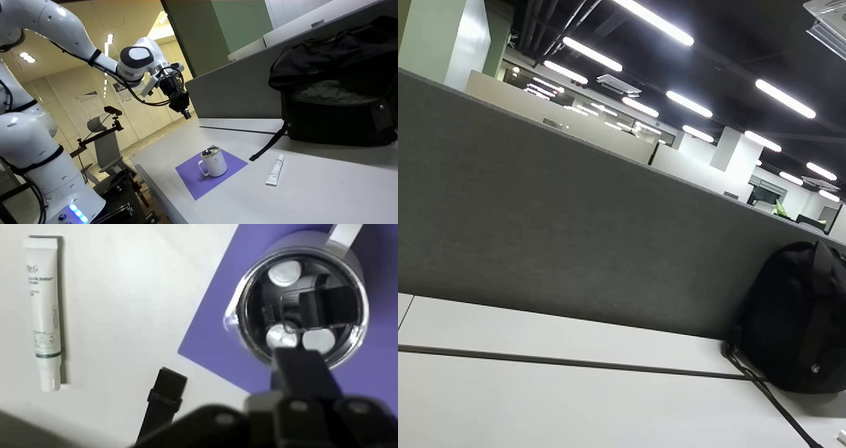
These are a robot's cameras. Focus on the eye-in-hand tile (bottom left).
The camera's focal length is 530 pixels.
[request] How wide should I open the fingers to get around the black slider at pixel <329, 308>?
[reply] 2.4 cm
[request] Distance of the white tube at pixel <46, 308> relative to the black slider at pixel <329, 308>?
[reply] 26.4 cm
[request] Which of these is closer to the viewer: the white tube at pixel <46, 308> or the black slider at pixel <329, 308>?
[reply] The black slider
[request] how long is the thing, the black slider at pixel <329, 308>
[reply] 3.8 cm
